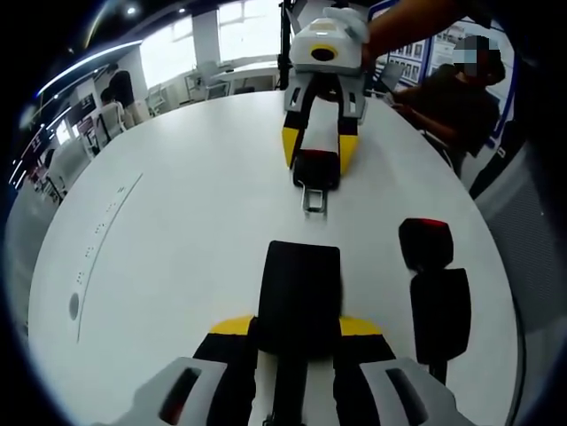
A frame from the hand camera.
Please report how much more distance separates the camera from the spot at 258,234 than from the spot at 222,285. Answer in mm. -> 28mm.
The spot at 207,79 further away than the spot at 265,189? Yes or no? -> Yes.
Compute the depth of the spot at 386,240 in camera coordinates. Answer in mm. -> 162mm.
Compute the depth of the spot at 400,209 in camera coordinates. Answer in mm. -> 184mm.
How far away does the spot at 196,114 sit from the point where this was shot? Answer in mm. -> 411mm.
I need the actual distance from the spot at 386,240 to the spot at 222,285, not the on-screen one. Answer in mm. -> 152mm.
